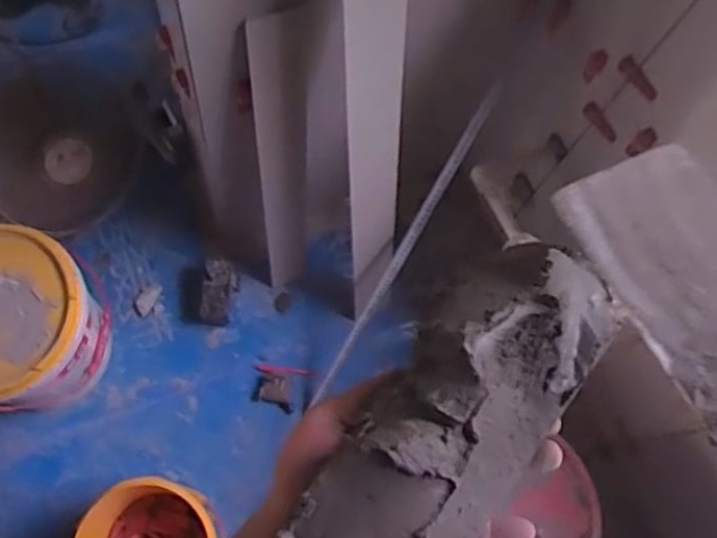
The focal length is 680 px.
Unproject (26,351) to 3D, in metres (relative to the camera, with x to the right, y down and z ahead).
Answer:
(-0.567, 0.141, 1.110)

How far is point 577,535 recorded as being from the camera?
1.114 metres

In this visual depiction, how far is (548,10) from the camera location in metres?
1.146

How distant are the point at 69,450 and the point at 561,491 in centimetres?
95.7

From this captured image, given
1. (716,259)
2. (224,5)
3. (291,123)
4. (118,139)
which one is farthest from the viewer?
(118,139)

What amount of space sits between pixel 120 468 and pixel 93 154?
0.654 m

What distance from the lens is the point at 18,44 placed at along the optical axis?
1665mm

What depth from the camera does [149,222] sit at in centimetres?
152.0

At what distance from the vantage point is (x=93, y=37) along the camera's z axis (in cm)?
158.8

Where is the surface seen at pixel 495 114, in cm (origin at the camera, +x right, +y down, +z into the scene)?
(24.6, -28.2, 128.5)

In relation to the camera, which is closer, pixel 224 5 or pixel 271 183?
pixel 224 5

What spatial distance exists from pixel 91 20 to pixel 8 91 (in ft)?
2.276

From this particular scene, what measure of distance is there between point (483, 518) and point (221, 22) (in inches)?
27.84

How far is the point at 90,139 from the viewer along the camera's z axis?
1.304 metres

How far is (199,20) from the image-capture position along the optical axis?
0.845 metres

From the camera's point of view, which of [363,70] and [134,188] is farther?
[134,188]

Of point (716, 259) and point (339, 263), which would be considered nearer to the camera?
point (716, 259)

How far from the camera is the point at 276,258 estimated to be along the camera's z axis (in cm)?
140.0

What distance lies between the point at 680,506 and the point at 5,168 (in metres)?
1.478

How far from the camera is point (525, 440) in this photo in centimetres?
40.5

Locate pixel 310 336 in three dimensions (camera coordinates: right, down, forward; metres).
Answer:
(-0.113, 0.155, 1.571)

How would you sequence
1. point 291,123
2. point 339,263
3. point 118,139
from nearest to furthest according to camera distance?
point 291,123
point 118,139
point 339,263

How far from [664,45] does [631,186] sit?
0.682m
